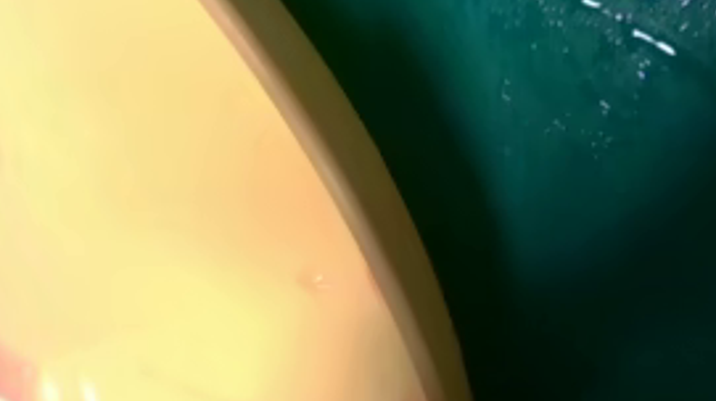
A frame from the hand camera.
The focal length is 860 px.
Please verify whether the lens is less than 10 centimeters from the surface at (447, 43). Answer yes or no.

yes

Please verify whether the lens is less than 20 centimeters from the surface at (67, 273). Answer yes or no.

yes

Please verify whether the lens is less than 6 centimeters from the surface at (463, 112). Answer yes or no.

no

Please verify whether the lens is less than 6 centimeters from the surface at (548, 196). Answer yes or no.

no

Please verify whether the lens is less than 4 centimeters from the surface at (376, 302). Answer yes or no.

no

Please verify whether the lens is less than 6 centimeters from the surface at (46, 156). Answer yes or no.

no

